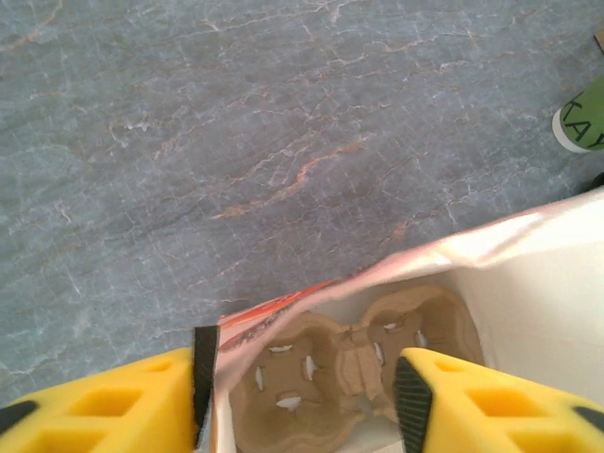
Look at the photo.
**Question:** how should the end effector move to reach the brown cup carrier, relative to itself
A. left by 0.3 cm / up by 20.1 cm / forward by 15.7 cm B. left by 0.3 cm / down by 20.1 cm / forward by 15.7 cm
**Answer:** B.

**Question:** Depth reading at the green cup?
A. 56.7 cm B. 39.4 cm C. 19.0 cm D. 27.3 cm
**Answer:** B.

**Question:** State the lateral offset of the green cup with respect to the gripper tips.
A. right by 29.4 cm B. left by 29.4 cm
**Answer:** A.

